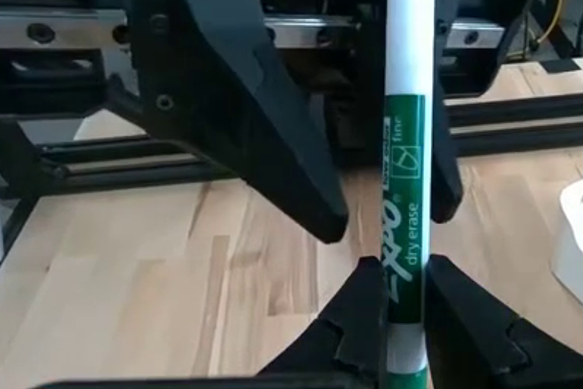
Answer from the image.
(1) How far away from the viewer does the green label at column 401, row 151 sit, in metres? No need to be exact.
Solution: Somewhere near 0.09 m.
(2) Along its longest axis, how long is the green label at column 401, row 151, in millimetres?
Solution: 45 mm.
